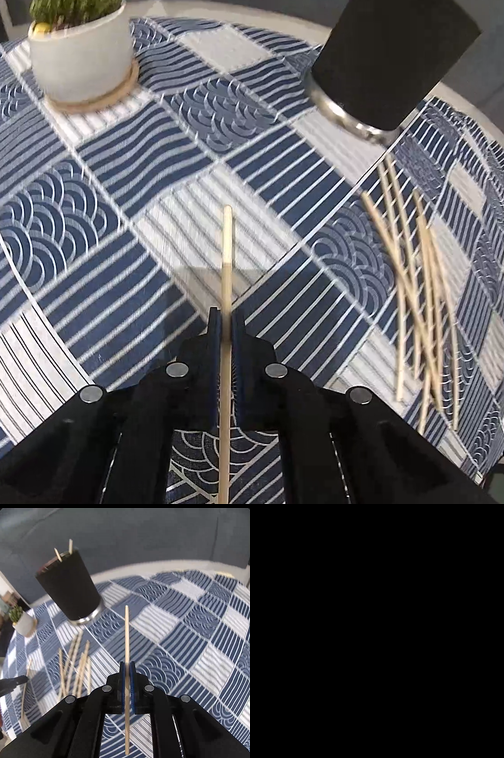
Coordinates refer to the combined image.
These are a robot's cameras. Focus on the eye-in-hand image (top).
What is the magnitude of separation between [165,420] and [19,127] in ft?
0.747

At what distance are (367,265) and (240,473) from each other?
0.158 meters

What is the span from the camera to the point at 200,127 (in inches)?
7.14

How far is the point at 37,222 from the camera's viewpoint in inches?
5.07

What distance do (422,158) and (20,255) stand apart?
37.1 centimetres

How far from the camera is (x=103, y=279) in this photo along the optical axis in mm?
133

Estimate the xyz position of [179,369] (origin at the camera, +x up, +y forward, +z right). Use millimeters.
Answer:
(-36, 77, -22)

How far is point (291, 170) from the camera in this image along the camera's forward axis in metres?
0.190

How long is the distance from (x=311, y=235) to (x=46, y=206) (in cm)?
17.1

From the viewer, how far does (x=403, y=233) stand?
20.5 centimetres

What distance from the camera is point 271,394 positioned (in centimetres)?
7.4

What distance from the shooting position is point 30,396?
9.8 cm

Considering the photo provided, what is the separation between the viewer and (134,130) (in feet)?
0.543

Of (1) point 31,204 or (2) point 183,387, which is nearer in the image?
(2) point 183,387

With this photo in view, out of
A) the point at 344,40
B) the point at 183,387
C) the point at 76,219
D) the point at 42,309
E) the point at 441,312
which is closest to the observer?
the point at 183,387

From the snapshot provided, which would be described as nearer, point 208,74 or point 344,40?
point 344,40

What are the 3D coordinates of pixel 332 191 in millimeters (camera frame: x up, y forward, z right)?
(44, 194, 60)

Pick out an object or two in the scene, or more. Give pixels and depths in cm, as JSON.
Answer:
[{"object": "white pot", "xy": [81, 61], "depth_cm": 11.6}, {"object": "black cup", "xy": [394, 43], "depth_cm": 13.9}]
